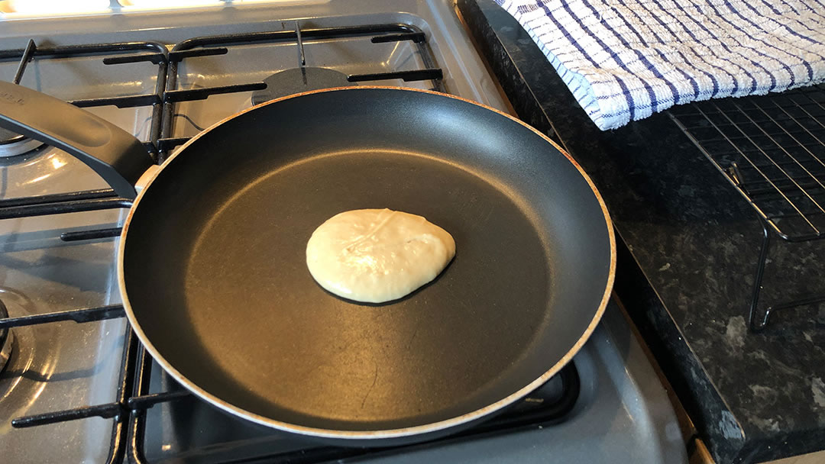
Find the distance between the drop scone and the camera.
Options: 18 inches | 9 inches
18 inches
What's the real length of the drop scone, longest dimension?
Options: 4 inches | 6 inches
4 inches
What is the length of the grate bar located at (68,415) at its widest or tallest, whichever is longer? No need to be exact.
2 inches
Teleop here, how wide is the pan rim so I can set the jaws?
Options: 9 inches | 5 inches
9 inches
